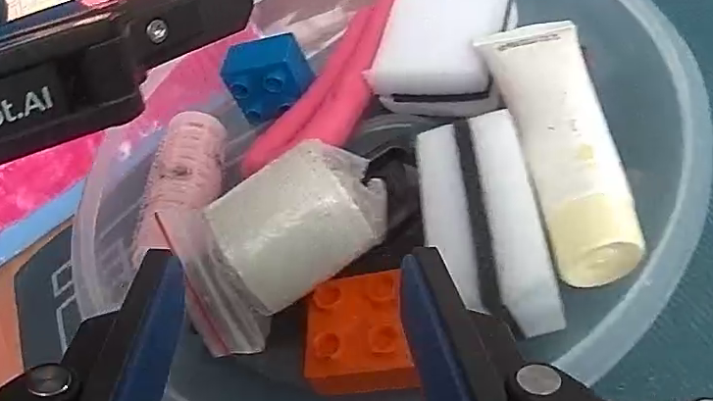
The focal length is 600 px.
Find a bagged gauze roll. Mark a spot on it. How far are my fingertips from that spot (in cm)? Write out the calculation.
Where the fingertips would meet: at (290, 276), depth ≈ 12.9 cm
Bagged gauze roll: at (304, 215), depth ≈ 16.0 cm
Ahead = object depth − fingertip depth = 16.0 − 12.9 = 3.1 cm
Right of the fingertips ≈ 0.4 cm
Down from the fingertips ≈ -0.9 cm
Distance = √(ahead² + right² + down²) = √(3.1² + 0.4² + (-0.9)²) = 3.3 cm
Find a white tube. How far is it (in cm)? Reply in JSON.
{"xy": [538, 64], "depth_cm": 17.8}
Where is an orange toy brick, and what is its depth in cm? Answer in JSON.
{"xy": [358, 352], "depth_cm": 15.3}
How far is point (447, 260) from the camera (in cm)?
13.5
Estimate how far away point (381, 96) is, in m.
0.228
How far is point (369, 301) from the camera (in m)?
0.161
